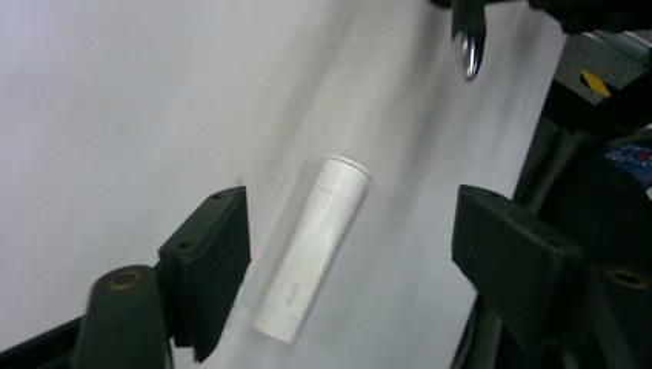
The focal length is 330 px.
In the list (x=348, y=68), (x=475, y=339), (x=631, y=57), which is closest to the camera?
(x=348, y=68)

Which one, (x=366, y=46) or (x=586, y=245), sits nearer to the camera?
(x=366, y=46)

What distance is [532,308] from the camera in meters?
0.07

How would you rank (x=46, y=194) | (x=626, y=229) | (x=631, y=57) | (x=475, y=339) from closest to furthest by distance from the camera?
1. (x=46, y=194)
2. (x=475, y=339)
3. (x=626, y=229)
4. (x=631, y=57)

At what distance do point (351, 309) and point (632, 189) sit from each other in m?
0.27

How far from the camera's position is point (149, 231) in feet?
0.54

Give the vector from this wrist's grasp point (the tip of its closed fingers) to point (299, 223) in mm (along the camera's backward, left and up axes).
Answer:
(-48, 23, -11)

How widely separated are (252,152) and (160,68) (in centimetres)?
6.7

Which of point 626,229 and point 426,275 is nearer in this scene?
point 426,275

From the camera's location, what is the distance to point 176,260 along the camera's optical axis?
0.06 m

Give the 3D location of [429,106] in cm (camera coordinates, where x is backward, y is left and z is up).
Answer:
(-20.3, -6.3, 4.7)

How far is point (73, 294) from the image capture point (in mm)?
153

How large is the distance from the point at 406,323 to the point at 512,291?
116 millimetres

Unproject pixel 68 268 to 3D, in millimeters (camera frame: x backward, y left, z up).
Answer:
(-155, 120, -39)

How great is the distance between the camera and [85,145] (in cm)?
16.5

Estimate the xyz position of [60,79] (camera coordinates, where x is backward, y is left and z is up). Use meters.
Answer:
(-0.168, 0.134, 0.054)

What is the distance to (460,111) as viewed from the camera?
206mm

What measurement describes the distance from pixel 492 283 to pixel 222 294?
0.214 ft

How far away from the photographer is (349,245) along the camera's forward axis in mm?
180

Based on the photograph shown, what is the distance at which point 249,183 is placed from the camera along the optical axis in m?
0.18

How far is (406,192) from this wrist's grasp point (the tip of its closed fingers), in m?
0.09

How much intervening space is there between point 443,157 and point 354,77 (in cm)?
7.1

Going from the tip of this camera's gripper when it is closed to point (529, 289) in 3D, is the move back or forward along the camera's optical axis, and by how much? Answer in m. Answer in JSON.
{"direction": "back", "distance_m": 0.044}

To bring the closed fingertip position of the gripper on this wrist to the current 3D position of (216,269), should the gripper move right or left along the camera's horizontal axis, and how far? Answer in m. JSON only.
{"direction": "left", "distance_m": 0.034}

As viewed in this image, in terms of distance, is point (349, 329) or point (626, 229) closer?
point (349, 329)

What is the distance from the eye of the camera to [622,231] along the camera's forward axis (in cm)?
26.7

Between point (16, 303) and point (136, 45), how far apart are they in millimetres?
136
